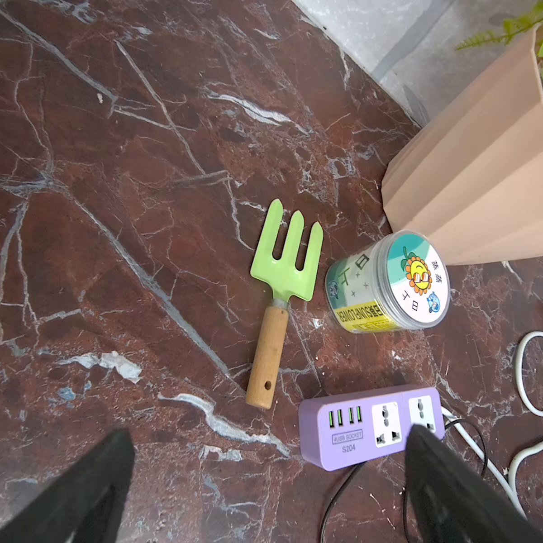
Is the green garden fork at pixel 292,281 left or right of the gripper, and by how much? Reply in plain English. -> 0.028 metres right to line up with the green garden fork at pixel 292,281.
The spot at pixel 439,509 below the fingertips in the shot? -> Yes.
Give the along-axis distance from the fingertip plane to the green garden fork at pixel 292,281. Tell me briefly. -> 0.205 metres forward.
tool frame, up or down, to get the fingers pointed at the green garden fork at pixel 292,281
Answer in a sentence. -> To aim directly at the green garden fork at pixel 292,281, the end effector must shift, in its own frame, down.
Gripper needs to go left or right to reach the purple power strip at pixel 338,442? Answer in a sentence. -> I'd say right.
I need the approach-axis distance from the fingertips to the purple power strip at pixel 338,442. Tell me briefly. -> Roughly 0.109 metres.
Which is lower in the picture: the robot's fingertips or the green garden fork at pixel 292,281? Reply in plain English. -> In the picture, the robot's fingertips appear lower than the green garden fork at pixel 292,281.
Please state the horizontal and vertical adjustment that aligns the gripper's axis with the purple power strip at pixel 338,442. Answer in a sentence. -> To line the gripper up with the purple power strip at pixel 338,442 in its own frame, it should move 0.062 metres right and 0.154 metres down.
